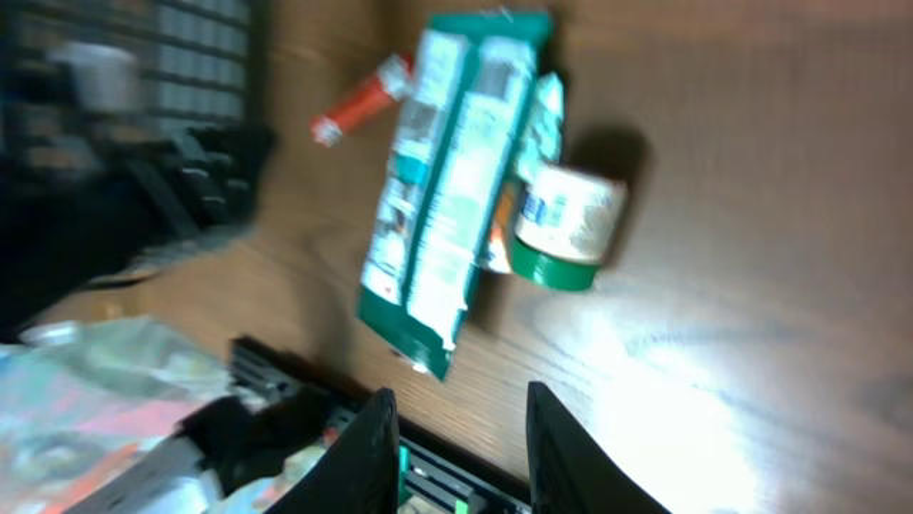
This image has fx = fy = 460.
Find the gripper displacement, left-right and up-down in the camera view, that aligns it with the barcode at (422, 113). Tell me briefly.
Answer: Shift 2.8 cm to the left and 1.6 cm up.
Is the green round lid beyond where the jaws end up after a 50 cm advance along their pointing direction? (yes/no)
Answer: no
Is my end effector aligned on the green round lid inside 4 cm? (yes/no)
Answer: no
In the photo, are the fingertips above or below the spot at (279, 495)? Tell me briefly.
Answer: The fingertips appear above the spot at (279, 495) in the photo.
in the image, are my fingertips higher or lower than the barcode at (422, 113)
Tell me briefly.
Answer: In the image, the fingertips appear lower than the barcode at (422, 113).
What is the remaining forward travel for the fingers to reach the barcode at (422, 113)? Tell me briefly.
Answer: Something like 34.5 cm.
